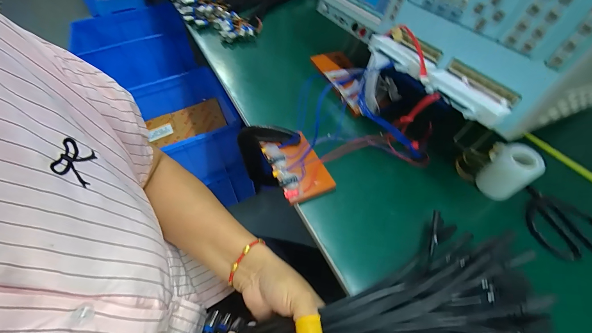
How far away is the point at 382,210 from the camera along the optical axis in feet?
1.549

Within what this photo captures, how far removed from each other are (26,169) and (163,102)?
3.215 ft

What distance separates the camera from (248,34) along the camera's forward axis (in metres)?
0.634

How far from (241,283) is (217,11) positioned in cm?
67.4

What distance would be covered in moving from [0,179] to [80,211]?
48 millimetres

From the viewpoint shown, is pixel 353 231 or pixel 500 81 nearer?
pixel 500 81

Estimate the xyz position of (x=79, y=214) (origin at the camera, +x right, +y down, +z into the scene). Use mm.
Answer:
(-165, 36, 200)

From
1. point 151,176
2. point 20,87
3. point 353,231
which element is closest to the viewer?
point 20,87

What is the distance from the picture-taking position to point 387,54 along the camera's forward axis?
366 mm

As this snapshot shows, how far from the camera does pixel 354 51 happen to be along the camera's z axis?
1.750ft

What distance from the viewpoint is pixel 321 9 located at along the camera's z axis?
52.6 cm

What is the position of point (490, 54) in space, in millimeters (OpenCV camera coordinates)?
(226, -130, 305)

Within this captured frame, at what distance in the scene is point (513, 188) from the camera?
0.339m

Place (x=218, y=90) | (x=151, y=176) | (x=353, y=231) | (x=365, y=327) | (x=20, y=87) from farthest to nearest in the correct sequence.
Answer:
(x=218, y=90), (x=353, y=231), (x=151, y=176), (x=365, y=327), (x=20, y=87)

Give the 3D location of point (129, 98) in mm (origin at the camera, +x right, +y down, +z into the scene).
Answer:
(-192, -78, 302)

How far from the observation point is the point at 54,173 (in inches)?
7.62

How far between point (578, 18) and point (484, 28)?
0.079 meters

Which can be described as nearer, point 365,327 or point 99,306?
point 99,306

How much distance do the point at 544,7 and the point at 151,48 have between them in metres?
1.455

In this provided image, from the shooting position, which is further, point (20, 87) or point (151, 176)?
point (151, 176)

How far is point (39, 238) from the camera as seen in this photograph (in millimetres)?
183

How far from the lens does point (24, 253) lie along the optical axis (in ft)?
0.575

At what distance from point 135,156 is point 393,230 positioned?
419 mm
